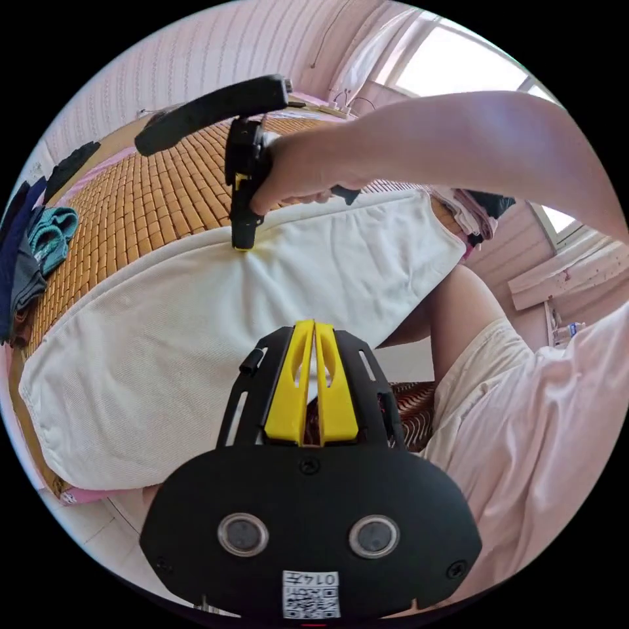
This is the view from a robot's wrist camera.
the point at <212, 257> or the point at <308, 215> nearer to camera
point at <212, 257>

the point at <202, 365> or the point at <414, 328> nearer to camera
point at <202, 365>

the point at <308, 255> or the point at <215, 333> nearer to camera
point at <215, 333>

